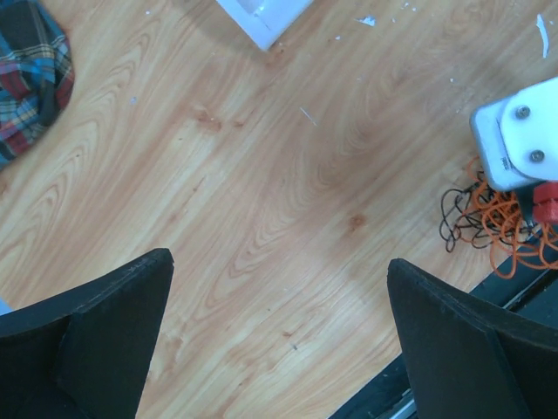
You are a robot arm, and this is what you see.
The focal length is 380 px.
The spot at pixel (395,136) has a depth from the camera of 33 cm.
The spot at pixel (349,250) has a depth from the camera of 35 cm.
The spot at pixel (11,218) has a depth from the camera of 42 cm.
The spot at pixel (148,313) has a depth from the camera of 12 cm.
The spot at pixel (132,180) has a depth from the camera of 38 cm.
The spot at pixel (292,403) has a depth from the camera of 38 cm.
